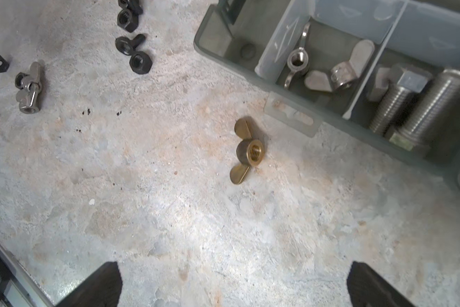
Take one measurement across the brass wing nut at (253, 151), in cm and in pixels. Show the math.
True span ≈ 2.6 cm
Edges: (236, 150), (264, 153)
Span in pixels = √((264 - 236)² + (153 - 150)²) = 28 px
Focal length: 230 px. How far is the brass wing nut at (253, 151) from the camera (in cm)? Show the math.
Depth = focal length · true span / span in pixels = 230 · 2.6 / 28 = 21.4 cm
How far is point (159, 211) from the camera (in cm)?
24.8
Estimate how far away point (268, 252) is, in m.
0.210
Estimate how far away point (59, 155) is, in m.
0.302
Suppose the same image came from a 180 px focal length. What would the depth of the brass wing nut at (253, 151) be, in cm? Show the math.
Depth = focal length · true span / span in pixels = 180 · 2.6 / 28 = 16.7 cm
